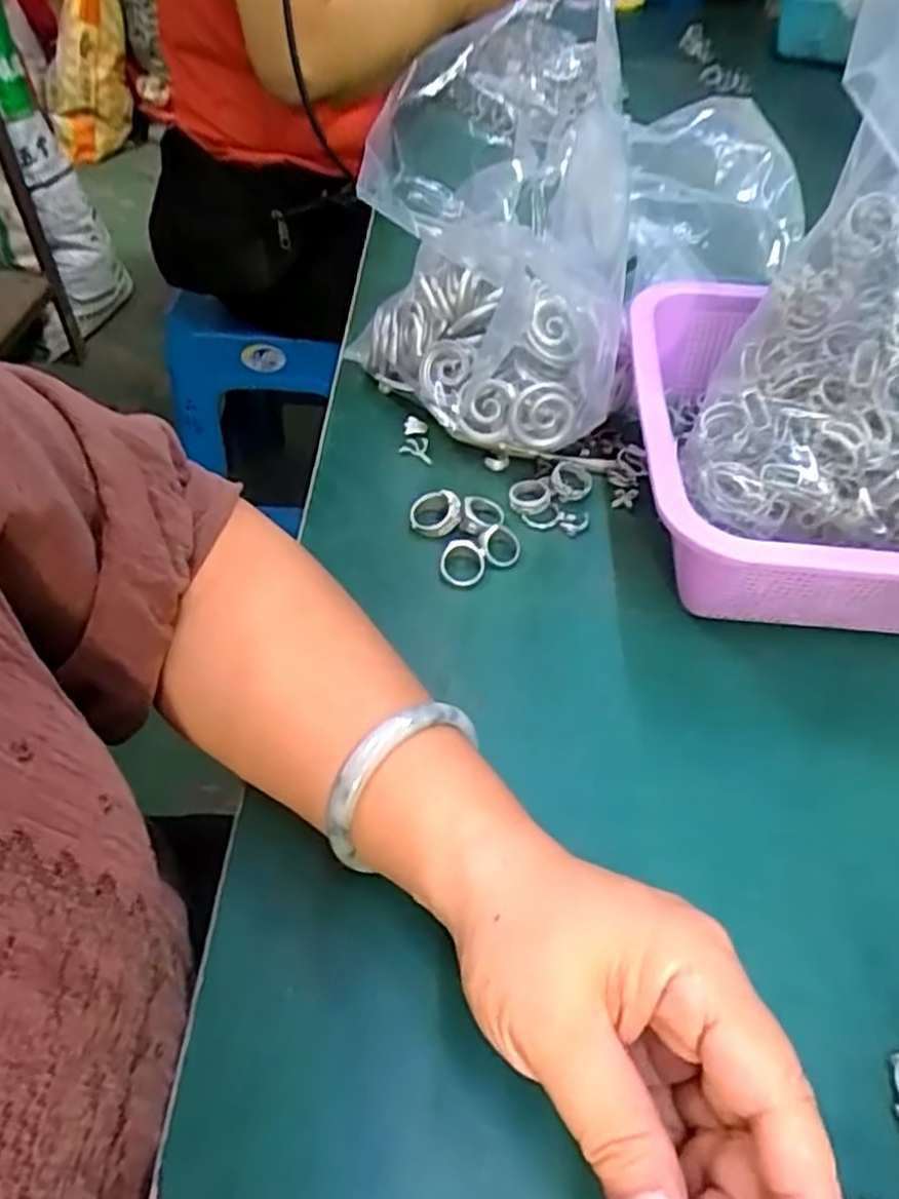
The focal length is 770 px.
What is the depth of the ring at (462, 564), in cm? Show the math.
Opposite edges: (462, 538), (462, 589)
Actual span ≈ 2.7 cm
Span in pixels = 589 − 538 = 51 px
Distance from the camera = focal length × actual span / span in pixels = 770 × 2.7 / 51 = 40.8 cm
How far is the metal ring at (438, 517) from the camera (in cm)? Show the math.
Opposite edges: (408, 515), (461, 515)
Actual span ≈ 3.0 cm
Span in pixels = 461 − 408 = 53 px
Distance from the camera = focal length × actual span / span in pixels = 770 × 3.0 / 53 = 43.6 cm
